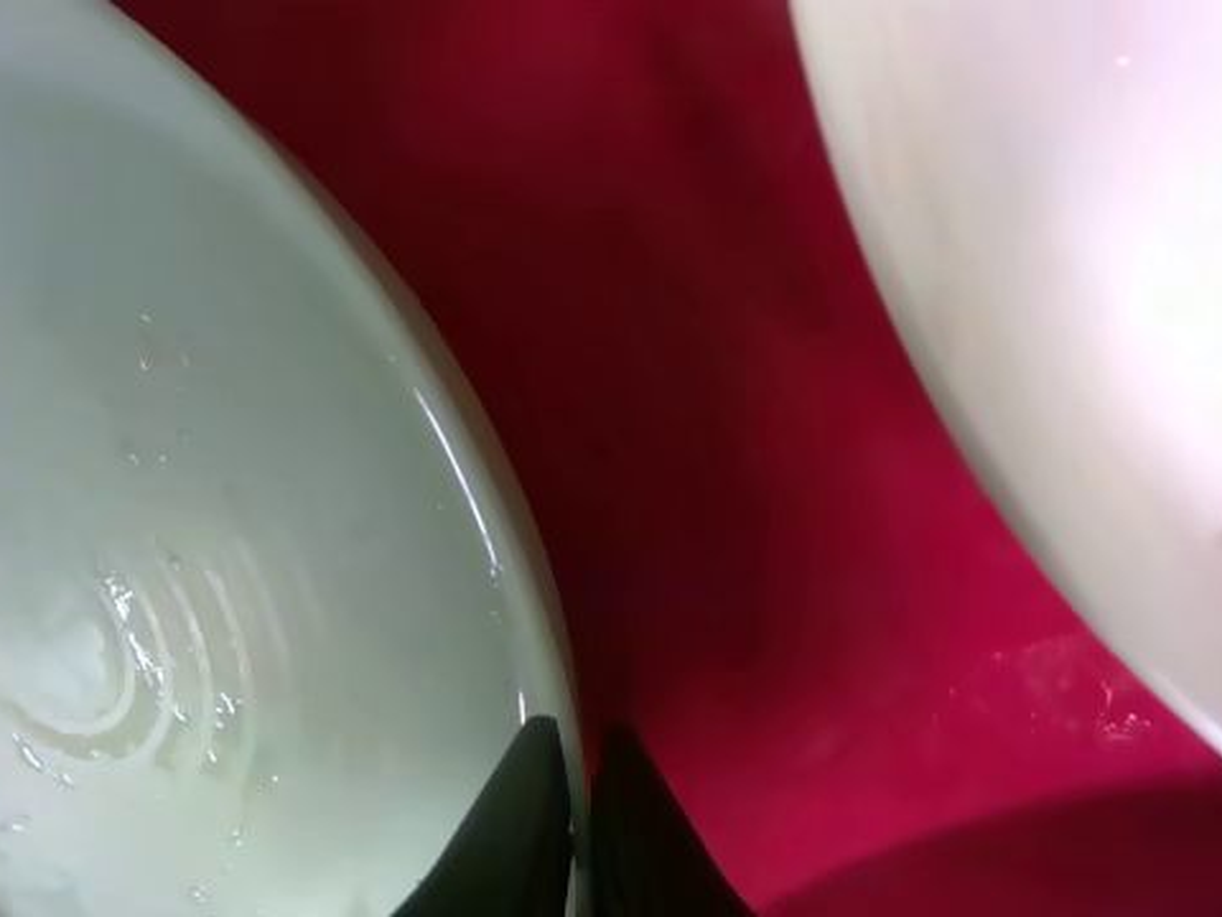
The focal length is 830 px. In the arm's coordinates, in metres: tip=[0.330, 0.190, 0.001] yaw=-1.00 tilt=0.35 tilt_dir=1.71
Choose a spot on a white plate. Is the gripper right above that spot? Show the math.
White plate: at (245, 673)
Going straight down, the gripper lands at: (594, 721)
Gap right in the image ≈ -0.052 m
Gap up in the image ≈ -0.003 m
Image right, in the arm's axes = (cos(yaw), sin(yaw)) = (cos(-1.00), sin(-1.00)) = (0.540, -0.841)
Image up, in the arm's axes = (-sin(yaw), cos(yaw)) = (0.841, 0.540)
Move = gap right * image right + gap up * image up = -0.052 * (0.540, -0.841) + (-0.003) * (0.841, 0.540) = (-0.031, 0.042) m
Goal = tip + move = (0.330, 0.190) + (-0.031, 0.042) = (0.299, 0.232) m
Distance to move = sqrt((-0.031)^2 + 0.042^2) = 0.052 m
Lined up (within 0.02 m)? 0.052 >= 0.02, so no
